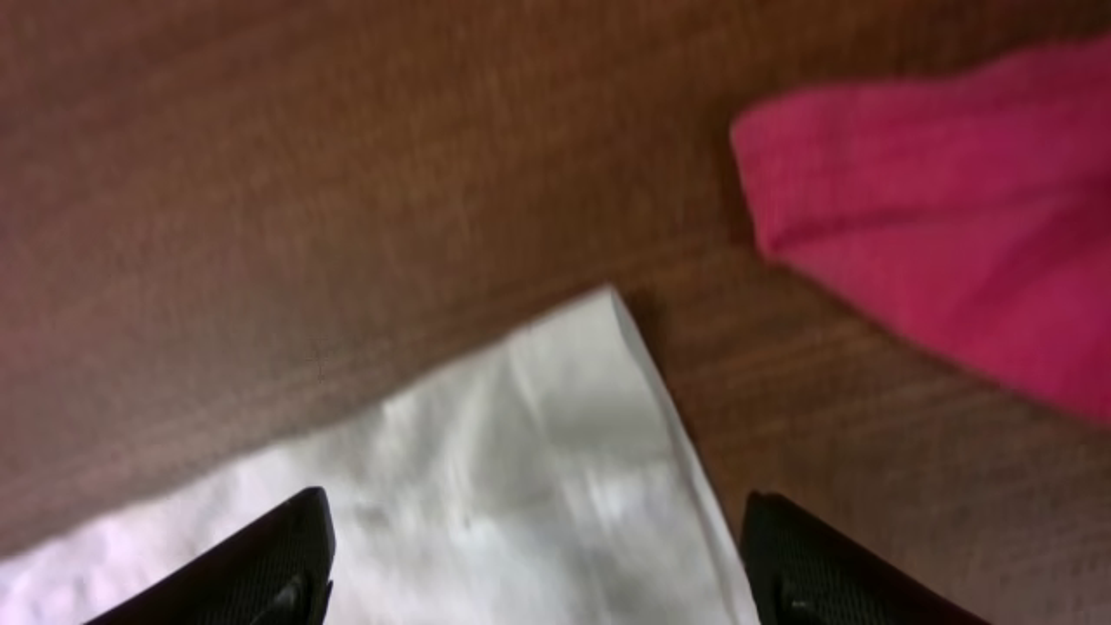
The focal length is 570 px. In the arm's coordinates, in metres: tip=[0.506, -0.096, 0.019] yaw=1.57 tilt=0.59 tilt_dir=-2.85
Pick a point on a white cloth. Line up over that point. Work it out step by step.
White cloth: at (526, 513)
Where the gripper would land: (575, 488)
Error right in the image ≈ -0.011 m
Error up in the image ≈ -0.006 m
Image right, in the arm's axes = (cos(yaw), sin(yaw)) = (cos(1.57), sin(1.57)) = (0.001, 1.000)
Image up, in the arm's axes = (-sin(yaw), cos(yaw)) = (-1.000, 0.001)
Move = error right × image right + error up × image up = -0.011 × (0.001, 1.000) + (-0.006) × (-1.000, 0.001) = (0.006, -0.011) m
Target = tip + move = (0.506, -0.096) + (0.006, -0.011) = (0.512, -0.107) m
Length of the move = √(0.006² + (-0.011)²) = 0.013 m
Lined up already (within 0.02 m)? 0.013 < 0.02, so yes
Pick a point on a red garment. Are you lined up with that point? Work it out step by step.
Red garment: at (927, 183)
Where the gripper would land: (575, 488)
Error right in the image ≈ 0.071 m
Error up in the image ≈ 0.062 m
Image right, in the arm's axes = (cos(yaw), sin(yaw)) = (cos(1.57), sin(1.57)) = (0.001, 1.000)
Image up, in the arm's axes = (-sin(yaw), cos(yaw)) = (-1.000, 0.001)
Move = error right × image right + error up × image up = 0.071 × (0.001, 1.000) + 0.062 × (-1.000, 0.001) = (-0.062, 0.071) m
Target = tip + move = (0.506, -0.096) + (-0.062, 0.071) = (0.444, -0.025) m
Length of the move = √((-0.062)² + 0.071²) = 0.094 m
Lined up (within 0.02 m)? 0.094 ≥ 0.02, so no
